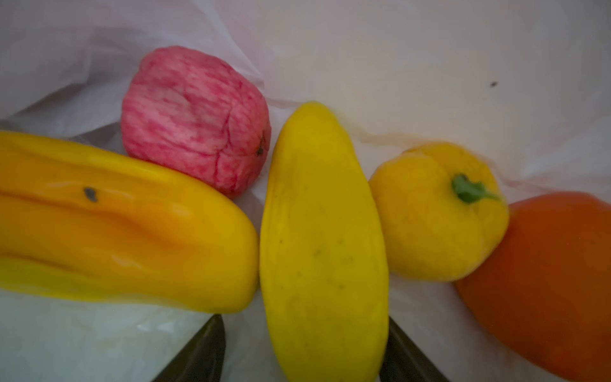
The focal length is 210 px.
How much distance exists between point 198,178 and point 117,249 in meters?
0.032

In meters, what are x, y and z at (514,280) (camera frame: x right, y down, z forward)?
(0.088, 0.035, 0.091)

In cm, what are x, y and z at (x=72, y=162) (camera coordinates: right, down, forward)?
(-7.1, -0.8, 6.4)

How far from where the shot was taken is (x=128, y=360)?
8.0 centimetres

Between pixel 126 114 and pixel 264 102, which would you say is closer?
pixel 126 114

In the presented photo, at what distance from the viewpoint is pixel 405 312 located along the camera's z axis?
11.8 centimetres

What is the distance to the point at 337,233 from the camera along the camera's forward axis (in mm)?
71

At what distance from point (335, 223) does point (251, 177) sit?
0.144ft

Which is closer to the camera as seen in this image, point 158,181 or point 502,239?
point 158,181

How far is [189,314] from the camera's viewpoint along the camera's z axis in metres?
0.092

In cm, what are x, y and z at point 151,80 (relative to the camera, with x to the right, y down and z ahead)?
(-5.6, -3.7, 7.7)

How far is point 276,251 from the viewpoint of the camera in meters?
0.075

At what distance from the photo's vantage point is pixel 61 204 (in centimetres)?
6.1

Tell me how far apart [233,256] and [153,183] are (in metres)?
0.035

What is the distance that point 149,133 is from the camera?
0.073 meters

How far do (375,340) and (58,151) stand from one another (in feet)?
0.373

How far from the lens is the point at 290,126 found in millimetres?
93

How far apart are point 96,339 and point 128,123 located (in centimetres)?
8.0

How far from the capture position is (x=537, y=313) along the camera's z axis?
0.083 m

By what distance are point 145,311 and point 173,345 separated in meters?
0.018
